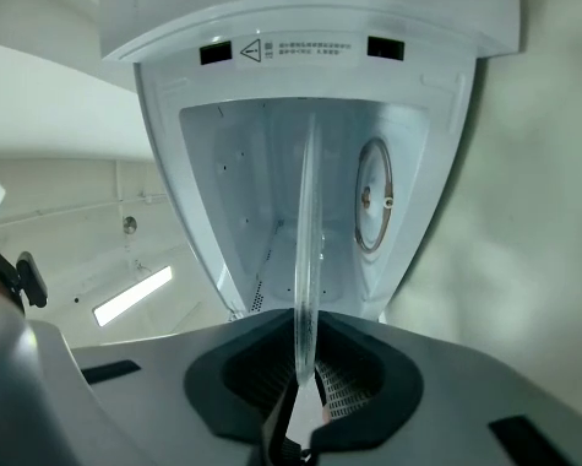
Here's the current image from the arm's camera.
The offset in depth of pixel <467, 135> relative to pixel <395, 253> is -0.074 meters.
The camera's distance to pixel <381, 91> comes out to 0.101 meters.
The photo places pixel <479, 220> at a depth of 0.087 meters.
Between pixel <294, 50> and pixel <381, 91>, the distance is 0.067 meters.
